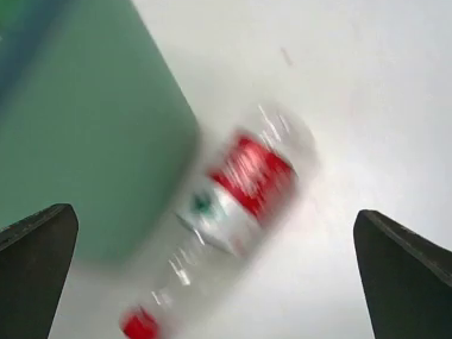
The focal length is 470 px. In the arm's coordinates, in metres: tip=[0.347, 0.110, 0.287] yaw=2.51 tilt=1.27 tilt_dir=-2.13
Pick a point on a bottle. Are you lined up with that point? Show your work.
Bottle: at (248, 186)
Going straight down, the gripper lands at: (300, 305)
Error right in the image ≈ -0.032 m
Error up in the image ≈ 0.088 m
Image right, in the arm's axes = (cos(yaw), sin(yaw)) = (cos(2.51), sin(2.51)) = (-0.807, 0.590)
Image up, in the arm's axes = (-sin(yaw), cos(yaw)) = (-0.590, -0.807)
Move = error right × image right + error up × image up = -0.032 × (-0.807, 0.590) + 0.088 × (-0.590, -0.807) = (-0.026, -0.090) m
Goal = tip + move = (0.347, 0.110) + (-0.026, -0.090) = (0.321, 0.020) m
Distance to move = √((-0.026)² + (-0.090)²) = 0.094 m
Lined up (within 0.02 m)? 0.094 ≥ 0.02, so no
